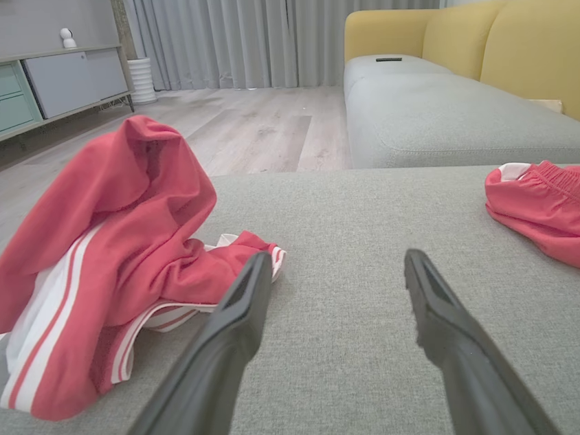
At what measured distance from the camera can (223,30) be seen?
3635 millimetres

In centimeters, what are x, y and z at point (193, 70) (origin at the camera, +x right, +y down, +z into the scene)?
(-103.9, -160.3, 386.8)

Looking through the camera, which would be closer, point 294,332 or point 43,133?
point 294,332

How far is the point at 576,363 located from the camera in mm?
185

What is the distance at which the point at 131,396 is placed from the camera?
218 mm

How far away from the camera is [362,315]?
0.793ft

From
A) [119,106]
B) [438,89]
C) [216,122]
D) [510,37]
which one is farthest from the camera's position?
[119,106]

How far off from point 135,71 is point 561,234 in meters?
3.523

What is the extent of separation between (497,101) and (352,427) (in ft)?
3.366

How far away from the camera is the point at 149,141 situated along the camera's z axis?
0.776 ft

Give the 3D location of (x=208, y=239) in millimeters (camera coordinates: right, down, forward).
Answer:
(-83, 23, 359)

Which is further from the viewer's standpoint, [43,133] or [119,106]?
[119,106]

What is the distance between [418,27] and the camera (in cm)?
254.8

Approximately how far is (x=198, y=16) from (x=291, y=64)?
1.035 m

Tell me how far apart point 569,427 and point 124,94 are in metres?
3.273

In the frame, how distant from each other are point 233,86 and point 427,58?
2.190 metres

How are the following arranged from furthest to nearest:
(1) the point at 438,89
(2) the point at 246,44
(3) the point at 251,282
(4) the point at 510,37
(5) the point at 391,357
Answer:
(2) the point at 246,44 > (4) the point at 510,37 > (1) the point at 438,89 > (5) the point at 391,357 > (3) the point at 251,282

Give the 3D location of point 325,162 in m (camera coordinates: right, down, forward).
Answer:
(0.173, -0.267, 1.632)

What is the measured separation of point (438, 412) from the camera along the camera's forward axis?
17.9 centimetres

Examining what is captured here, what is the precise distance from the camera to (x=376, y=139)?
0.798 m

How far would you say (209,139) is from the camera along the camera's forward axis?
209.6 centimetres

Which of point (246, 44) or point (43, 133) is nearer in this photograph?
point (43, 133)

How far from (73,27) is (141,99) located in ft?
2.265
